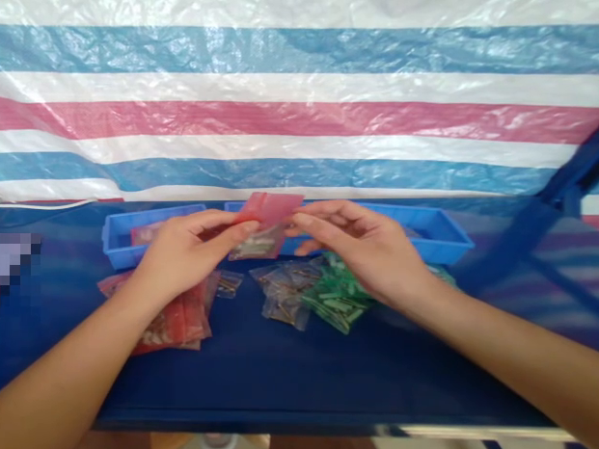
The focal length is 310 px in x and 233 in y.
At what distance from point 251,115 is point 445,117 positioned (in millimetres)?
315

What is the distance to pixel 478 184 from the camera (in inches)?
27.22

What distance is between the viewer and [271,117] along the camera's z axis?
0.502 metres

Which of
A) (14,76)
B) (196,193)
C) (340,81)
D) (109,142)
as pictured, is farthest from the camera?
(196,193)

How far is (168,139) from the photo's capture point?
0.475 m

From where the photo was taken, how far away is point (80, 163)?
46.8cm

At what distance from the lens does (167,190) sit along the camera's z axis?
1.761 feet

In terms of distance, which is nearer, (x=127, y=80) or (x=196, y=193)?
(x=127, y=80)

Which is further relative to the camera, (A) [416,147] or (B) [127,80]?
(A) [416,147]

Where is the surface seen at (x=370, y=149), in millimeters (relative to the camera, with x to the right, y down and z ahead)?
(120, -178, 606)

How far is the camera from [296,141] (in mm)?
554

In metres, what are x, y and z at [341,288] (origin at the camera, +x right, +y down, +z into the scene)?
(0.041, 0.093, 0.395)

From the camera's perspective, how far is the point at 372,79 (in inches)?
20.51

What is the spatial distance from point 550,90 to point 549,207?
0.267m

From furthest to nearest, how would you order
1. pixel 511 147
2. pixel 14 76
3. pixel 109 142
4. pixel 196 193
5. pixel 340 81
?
pixel 511 147 → pixel 196 193 → pixel 340 81 → pixel 109 142 → pixel 14 76

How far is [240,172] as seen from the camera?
55.7 centimetres

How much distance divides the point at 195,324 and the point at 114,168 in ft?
1.156

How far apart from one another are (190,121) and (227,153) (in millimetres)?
100

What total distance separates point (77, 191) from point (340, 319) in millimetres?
525

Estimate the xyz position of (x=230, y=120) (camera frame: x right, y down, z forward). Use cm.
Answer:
(-10.9, -22.8, 49.1)

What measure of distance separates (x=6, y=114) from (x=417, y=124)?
685 mm

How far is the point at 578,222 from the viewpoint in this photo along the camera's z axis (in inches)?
28.34

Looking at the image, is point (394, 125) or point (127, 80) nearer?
point (127, 80)
